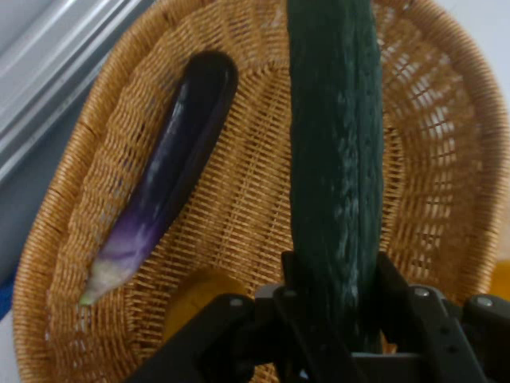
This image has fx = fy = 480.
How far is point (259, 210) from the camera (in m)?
0.36
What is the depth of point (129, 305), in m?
0.35
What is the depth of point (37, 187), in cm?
41.7
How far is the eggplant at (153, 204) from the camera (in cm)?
35.4
